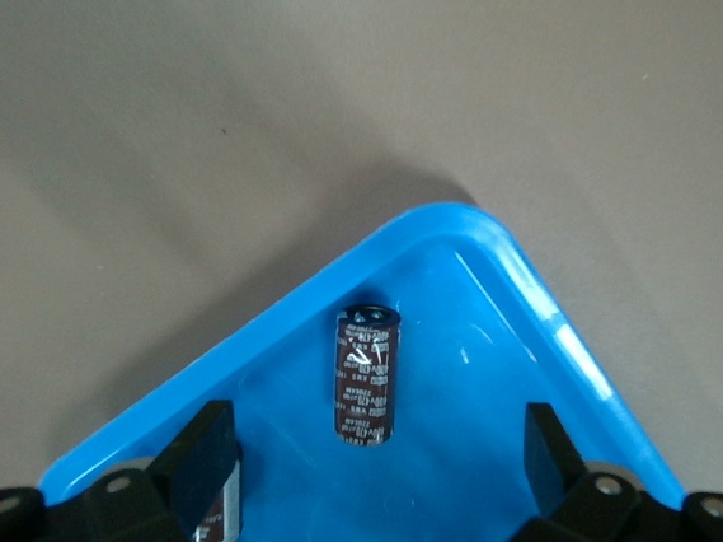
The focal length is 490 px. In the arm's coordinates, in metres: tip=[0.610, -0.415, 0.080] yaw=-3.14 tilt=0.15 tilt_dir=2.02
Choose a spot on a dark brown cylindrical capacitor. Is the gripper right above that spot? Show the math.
Dark brown cylindrical capacitor: pixel (369, 331)
Going straight down, the gripper lands at: (379, 354)
Error right in the picture ≈ -0.004 m
Error up in the picture ≈ 0.011 m
Picture right, in the arm's axes = (cos(yaw), sin(yaw)) = (cos(-3.14), sin(-3.14)) = (-1.000, -0.002)
Picture up, in the arm's axes = (-sin(yaw), cos(yaw)) = (0.002, -1.000)
Move = error right × picture right + error up × picture up = -0.004 × (-1.000, -0.002) + 0.011 × (0.002, -1.000) = (0.004, -0.011) m
Target = tip + move = (0.610, -0.415) + (0.004, -0.011) = (0.614, -0.426) m
Distance to move = √(0.004² + (-0.011)²) = 0.012 m
Lined up (within 0.02 m)? 0.012 < 0.02, so yes
